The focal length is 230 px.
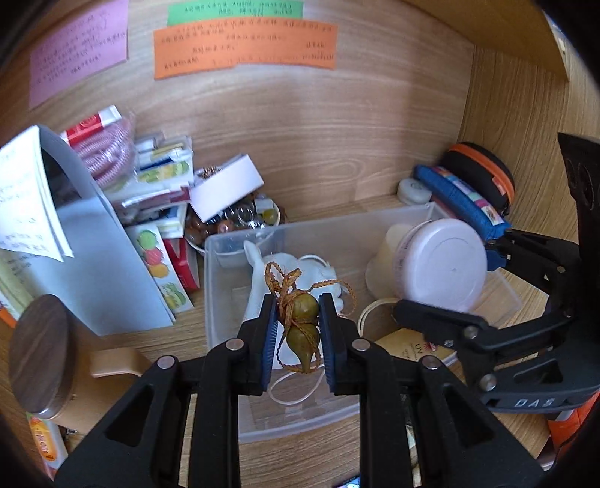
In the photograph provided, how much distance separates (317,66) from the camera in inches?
8.50

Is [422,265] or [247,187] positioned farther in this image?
[247,187]

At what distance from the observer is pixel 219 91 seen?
0.20 m

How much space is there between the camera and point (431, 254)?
109mm

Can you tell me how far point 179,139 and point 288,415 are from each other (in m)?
0.28

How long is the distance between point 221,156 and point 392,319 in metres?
0.26

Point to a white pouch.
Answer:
(259, 278)

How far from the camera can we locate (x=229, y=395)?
5.3 cm

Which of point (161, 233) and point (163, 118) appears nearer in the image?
point (161, 233)

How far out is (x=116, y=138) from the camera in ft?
0.41

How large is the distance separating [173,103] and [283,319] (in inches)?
9.37

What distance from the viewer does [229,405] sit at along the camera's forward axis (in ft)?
0.16

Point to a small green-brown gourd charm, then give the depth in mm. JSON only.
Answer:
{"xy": [303, 330], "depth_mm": 102}

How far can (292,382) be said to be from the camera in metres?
0.17

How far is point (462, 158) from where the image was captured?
0.32 m

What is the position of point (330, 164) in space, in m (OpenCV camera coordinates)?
(0.043, -0.112, 0.317)

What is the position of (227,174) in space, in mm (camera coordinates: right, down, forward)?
(-66, -62, 198)

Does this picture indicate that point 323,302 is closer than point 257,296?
Yes

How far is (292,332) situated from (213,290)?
7.9cm

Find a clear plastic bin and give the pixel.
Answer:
[240,255]

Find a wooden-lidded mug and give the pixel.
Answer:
(41, 360)
